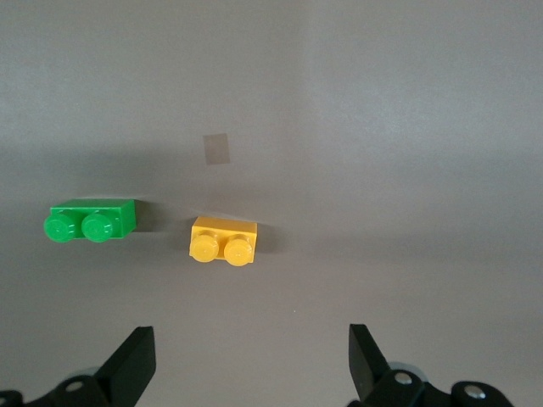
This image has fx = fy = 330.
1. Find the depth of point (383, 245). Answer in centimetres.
36.8cm
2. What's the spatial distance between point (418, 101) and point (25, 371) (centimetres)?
52.0cm
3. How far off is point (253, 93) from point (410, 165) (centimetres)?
18.1cm
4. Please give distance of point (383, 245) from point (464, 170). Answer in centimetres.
12.0cm
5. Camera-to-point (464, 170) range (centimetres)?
35.5cm
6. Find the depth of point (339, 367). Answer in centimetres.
39.9cm
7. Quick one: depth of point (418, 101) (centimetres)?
33.5cm
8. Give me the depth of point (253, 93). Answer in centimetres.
32.1cm
